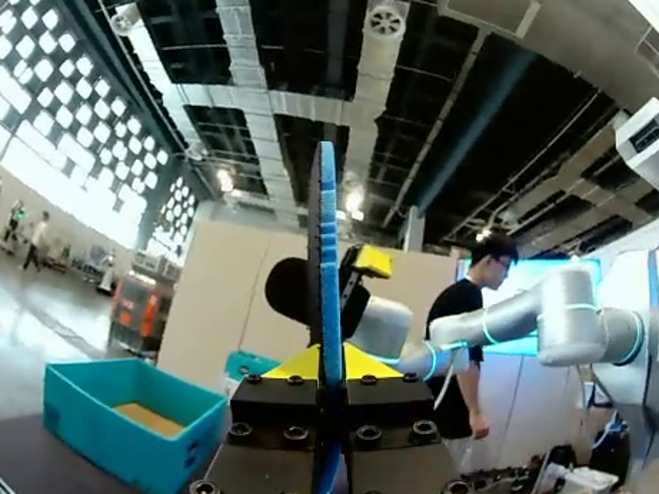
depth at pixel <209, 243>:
8.7 ft.
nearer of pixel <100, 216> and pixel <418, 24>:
Pixel <418, 24>.
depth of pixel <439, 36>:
12.5 ft.
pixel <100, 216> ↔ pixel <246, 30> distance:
18.3 ft.
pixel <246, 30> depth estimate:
12.7 ft.
